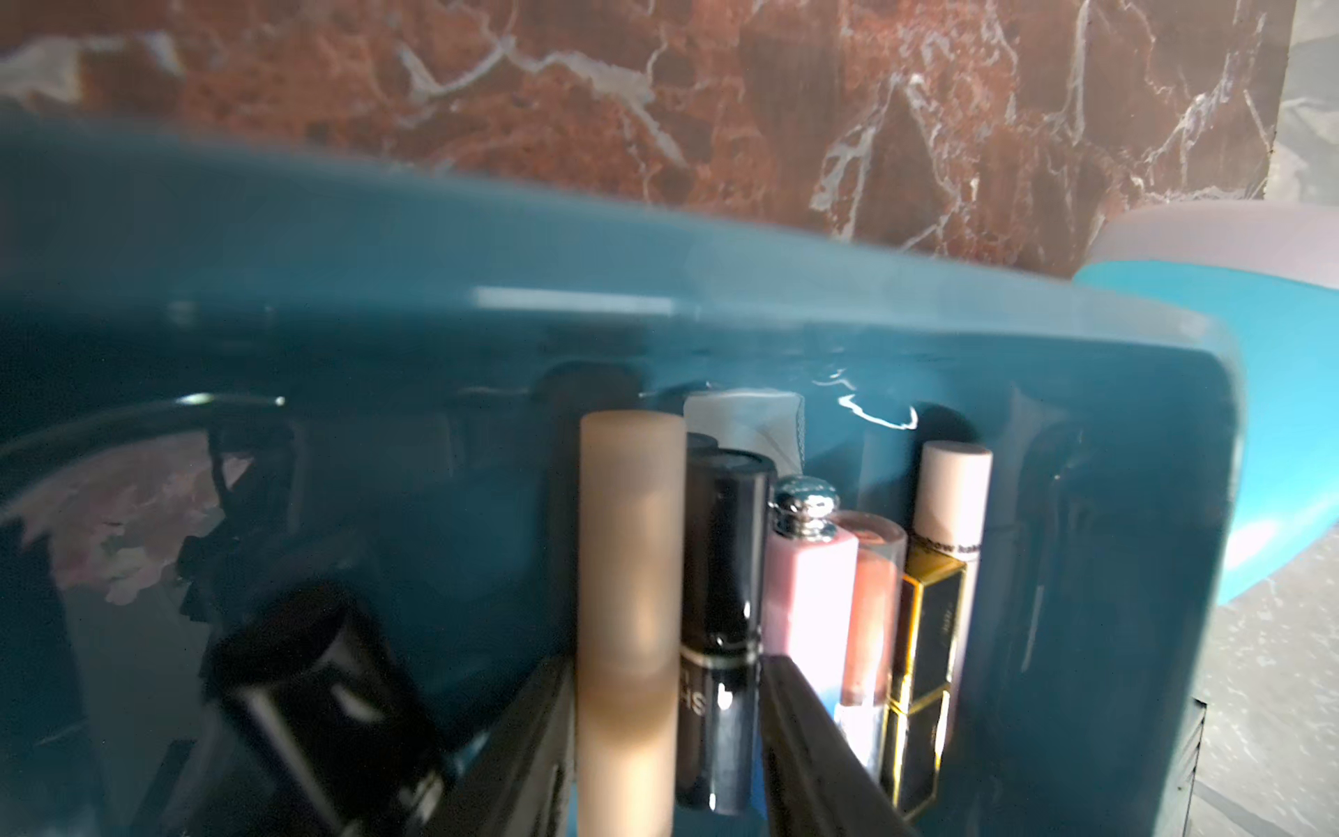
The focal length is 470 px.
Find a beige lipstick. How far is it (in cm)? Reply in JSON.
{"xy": [631, 579], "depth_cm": 8.4}
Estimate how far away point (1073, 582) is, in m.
0.14
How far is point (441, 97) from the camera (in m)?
0.08
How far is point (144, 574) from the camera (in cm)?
6.4
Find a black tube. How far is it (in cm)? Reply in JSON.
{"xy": [724, 579], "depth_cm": 9.7}
